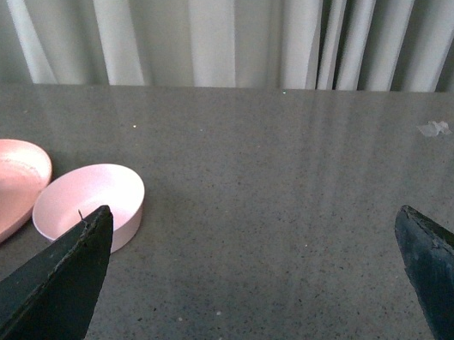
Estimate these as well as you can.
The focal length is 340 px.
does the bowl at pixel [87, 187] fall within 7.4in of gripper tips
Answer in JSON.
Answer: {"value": false}
